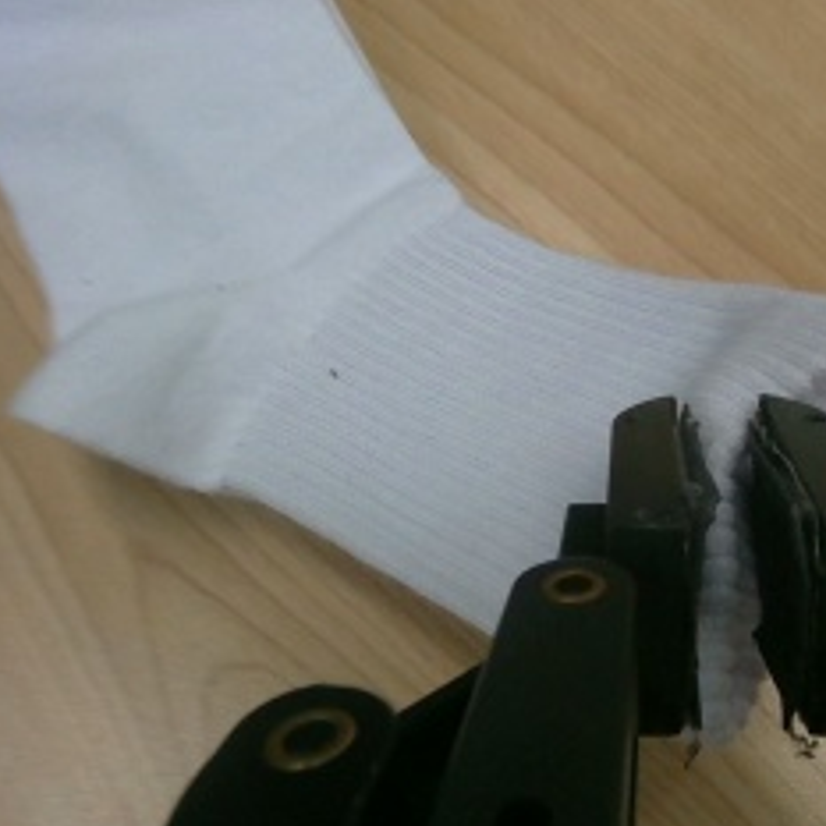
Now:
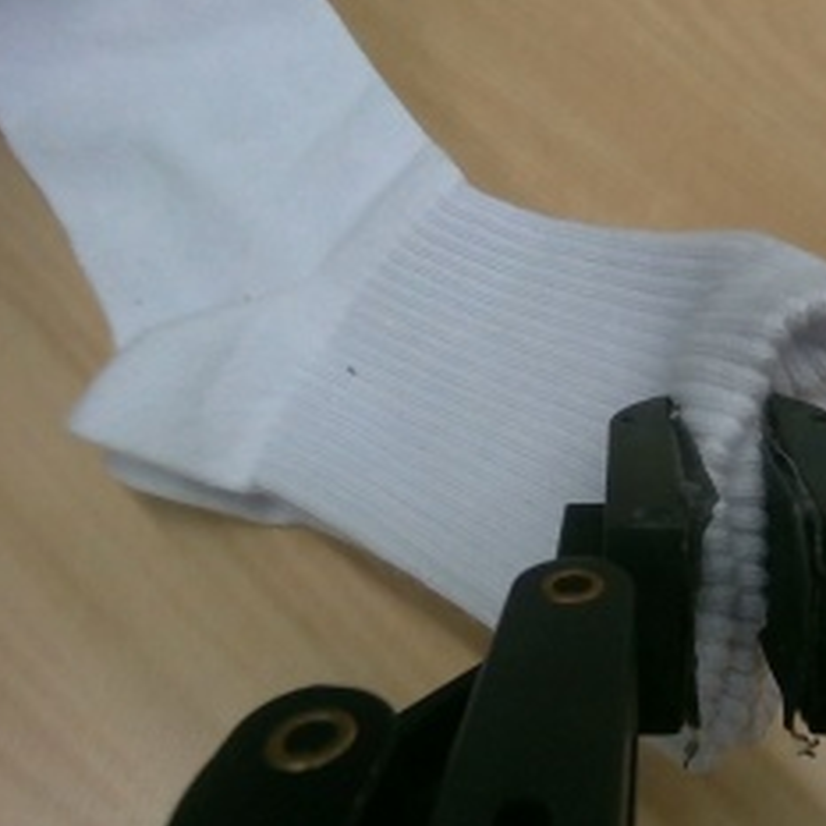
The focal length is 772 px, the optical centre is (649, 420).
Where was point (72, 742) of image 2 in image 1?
[239, 556]
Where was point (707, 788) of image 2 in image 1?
out of view
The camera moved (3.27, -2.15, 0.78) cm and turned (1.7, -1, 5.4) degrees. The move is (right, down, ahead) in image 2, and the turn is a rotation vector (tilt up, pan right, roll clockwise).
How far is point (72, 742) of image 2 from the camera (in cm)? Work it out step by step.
In image 1: (239, 556)
Lens distortion: small
Without the rotation = (239, 556) rotated by (-1.7, 1, -5.4) degrees = (269, 616)
Shift in x = 269 - 72 = 197 px
Pixels from centre = 269 - 649 = -380 px
Depth = (focal length · move right - pixels from centre · move ahead) / shift = (772 · 3.27 - (-380) · 0.78) / 197 = (2524.44 - (-296.4)) / 197 = 2820.84 / 197 = 14.3 cm
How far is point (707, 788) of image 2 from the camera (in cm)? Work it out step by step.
In image 1: out of view, so can't triangulate
Depth by eye ≈ 12.7 cm
